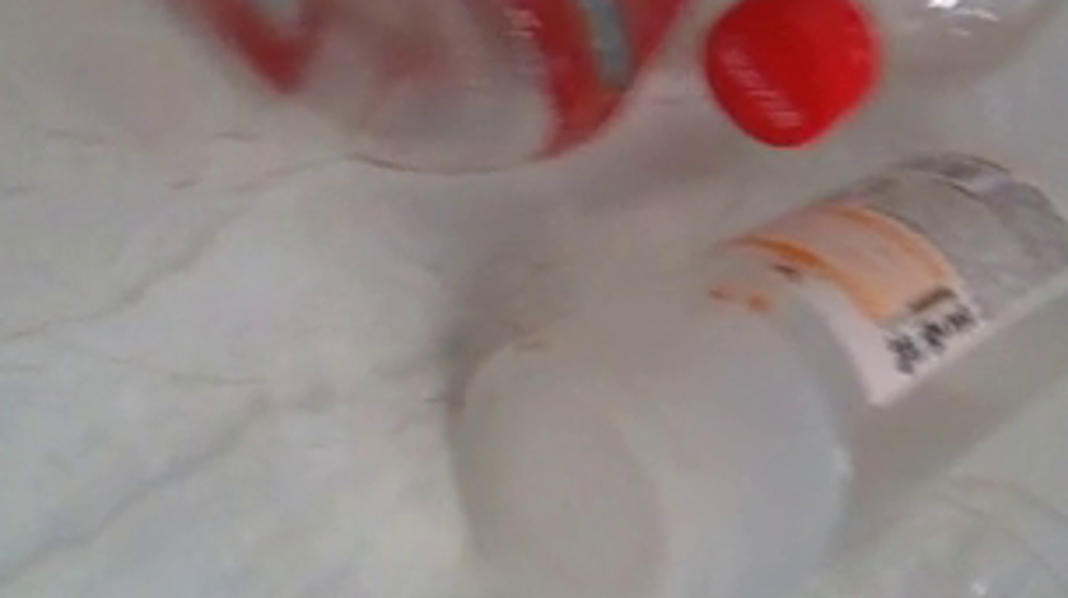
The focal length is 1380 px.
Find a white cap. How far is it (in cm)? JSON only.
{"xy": [653, 466], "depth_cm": 20.2}
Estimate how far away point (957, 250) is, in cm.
25.3
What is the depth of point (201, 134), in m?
0.207
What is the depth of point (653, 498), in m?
0.203
